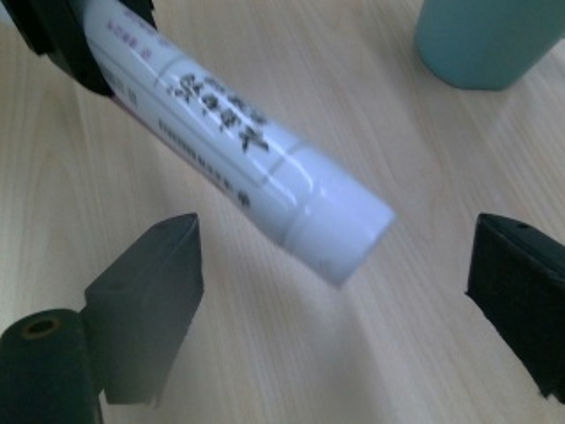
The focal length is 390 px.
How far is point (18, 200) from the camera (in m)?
0.173
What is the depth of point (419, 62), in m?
0.233
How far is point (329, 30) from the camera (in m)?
0.238
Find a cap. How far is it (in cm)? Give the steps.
Position in the image: (339, 232)
Opposite edges: (308, 264), (364, 190)
Span in the image = sqrt((364 - 308)^2 + (264 - 190)^2) = 93 px
True span ≈ 2.5 cm
Distance = focal length * true span / span in the image = 390 * 2.5 / 93 = 10.5 cm
